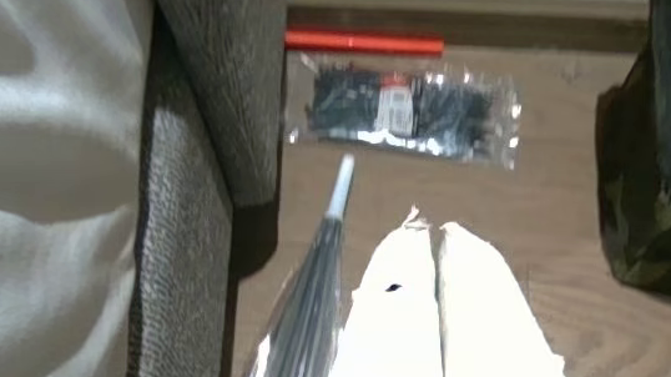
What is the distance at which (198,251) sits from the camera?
50.9cm

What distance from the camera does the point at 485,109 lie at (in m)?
0.822

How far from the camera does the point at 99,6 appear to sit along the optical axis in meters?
0.347

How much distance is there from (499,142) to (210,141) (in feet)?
1.197

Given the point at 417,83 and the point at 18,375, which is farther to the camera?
the point at 417,83

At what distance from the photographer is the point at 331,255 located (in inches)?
29.25

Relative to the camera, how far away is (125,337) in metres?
0.374

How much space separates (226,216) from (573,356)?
336mm

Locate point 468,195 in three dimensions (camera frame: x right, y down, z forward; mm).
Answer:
(127, 9, 781)

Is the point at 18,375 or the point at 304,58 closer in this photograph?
the point at 18,375

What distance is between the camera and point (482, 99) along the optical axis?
828 mm

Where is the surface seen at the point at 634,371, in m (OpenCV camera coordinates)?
(0.265, 0.163, 0.698)

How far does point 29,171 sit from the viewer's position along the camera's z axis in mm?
272

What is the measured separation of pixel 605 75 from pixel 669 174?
0.248 metres

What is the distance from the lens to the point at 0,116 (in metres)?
0.252

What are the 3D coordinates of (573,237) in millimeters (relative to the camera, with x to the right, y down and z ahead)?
(224, 48, 758)

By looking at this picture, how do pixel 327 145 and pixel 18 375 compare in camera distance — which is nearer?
pixel 18 375

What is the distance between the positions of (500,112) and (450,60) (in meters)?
0.077

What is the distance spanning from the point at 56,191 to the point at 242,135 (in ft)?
0.826

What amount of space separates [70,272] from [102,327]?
0.040 metres

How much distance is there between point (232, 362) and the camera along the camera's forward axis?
0.714 m
